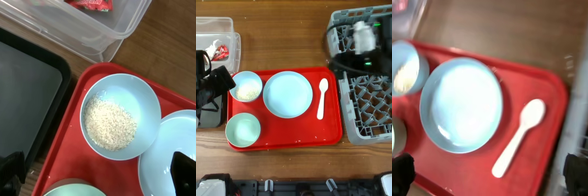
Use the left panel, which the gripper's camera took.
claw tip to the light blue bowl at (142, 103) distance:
20.0 cm.
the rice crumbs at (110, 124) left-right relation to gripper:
Right.
